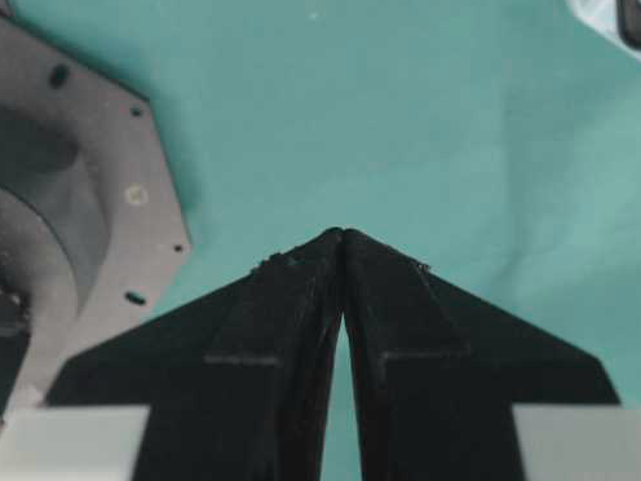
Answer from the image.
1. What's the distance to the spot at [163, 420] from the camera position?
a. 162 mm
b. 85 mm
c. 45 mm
b
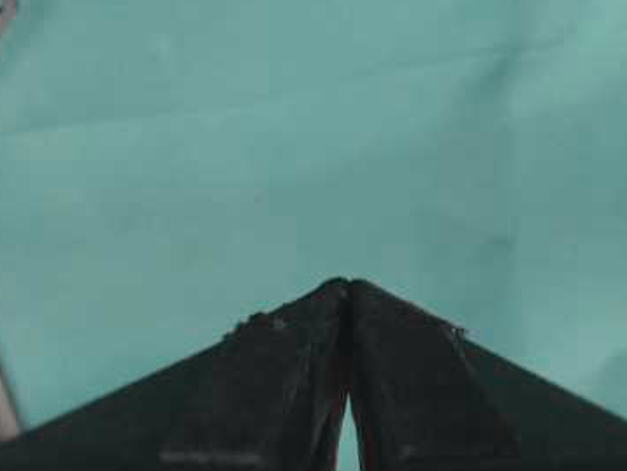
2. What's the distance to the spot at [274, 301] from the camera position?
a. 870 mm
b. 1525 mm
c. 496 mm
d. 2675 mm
c
